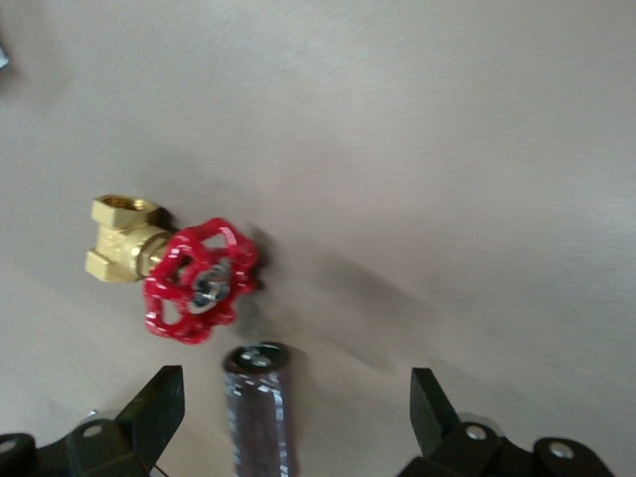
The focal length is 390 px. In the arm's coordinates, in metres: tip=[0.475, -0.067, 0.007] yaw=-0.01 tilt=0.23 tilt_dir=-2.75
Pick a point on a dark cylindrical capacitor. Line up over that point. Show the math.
Dark cylindrical capacitor: pixel (260, 407)
Where the gripper would land: (306, 370)
Error right in the image: about -0.013 m
Error up in the image: about -0.005 m
Image right, in the arm's axes = (cos(yaw), sin(yaw)) = (cos(-0.01), sin(-0.01)) = (1.000, -0.010)
Image up, in the arm's axes = (-sin(yaw), cos(yaw)) = (0.010, 1.000)
Move = error right * image right + error up * image up = -0.013 * (1.000, -0.010) + (-0.005) * (0.010, 1.000) = (-0.013, -0.005) m
Goal = tip + move = (0.475, -0.067) + (-0.013, -0.005) = (0.462, -0.072) m
Distance to move = sqrt((-0.013)^2 + (-0.005)^2) = 0.014 m
Lined up before moving (within 0.02 m)? 0.014 < 0.02, so yes
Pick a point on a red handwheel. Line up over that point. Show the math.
Red handwheel: pixel (199, 280)
Where the gripper would land: (306, 370)
Error right in the image: about -0.029 m
Error up in the image: about 0.054 m
Image right, in the arm's axes = (cos(yaw), sin(yaw)) = (cos(-0.01), sin(-0.01)) = (1.000, -0.010)
Image up, in the arm's axes = (-sin(yaw), cos(yaw)) = (0.010, 1.000)
Move = error right * image right + error up * image up = -0.029 * (1.000, -0.010) + 0.054 * (0.010, 1.000) = (-0.028, 0.054) m
Goal = tip + move = (0.475, -0.067) + (-0.028, 0.054) = (0.447, -0.013) m
Distance to move = sqrt((-0.028)^2 + 0.054^2) = 0.061 m
Lined up before moving (within 0.02 m)? 0.061 >= 0.02, so no
